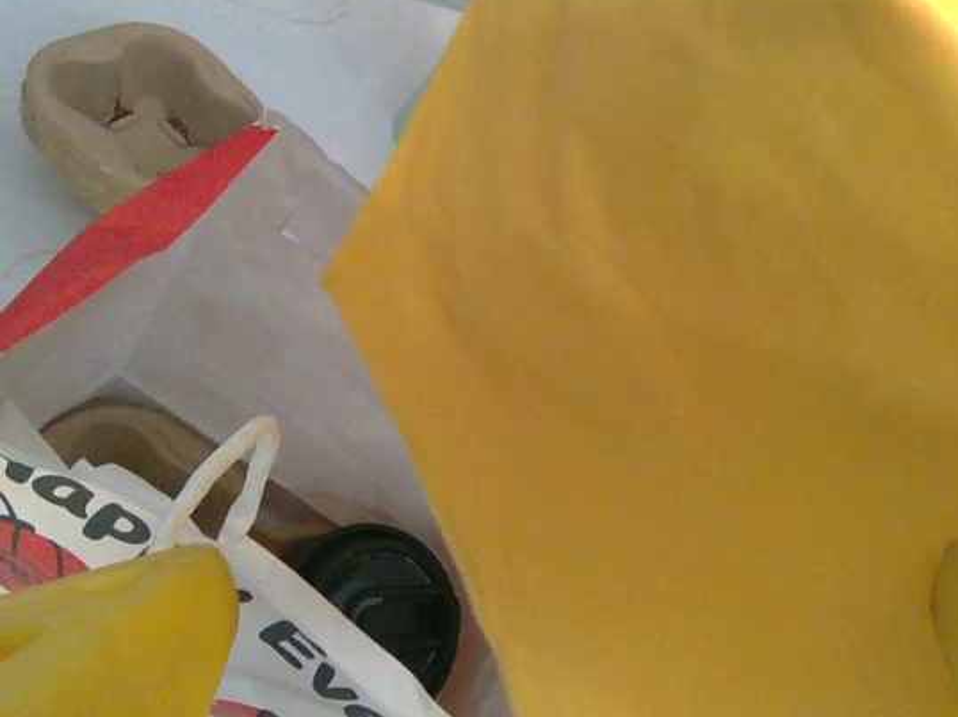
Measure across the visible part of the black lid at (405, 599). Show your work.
Physical span: about 7.7 cm
Edges: (331, 532), (456, 646)
Apparent span = sqrt((456 - 331)^2 + (646 - 532)^2) = 169 px
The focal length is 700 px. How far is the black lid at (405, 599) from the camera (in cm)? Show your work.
Distance from the camera = focal length * physical span / apparent span = 700 * 7.7 / 169 = 31.9 cm
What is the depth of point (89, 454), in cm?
33.1
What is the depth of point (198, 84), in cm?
41.4
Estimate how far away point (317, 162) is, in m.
0.208
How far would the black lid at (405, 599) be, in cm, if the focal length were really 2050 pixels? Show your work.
Distance from the camera = focal length * physical span / apparent span = 2050 * 7.7 / 169 = 93.4 cm
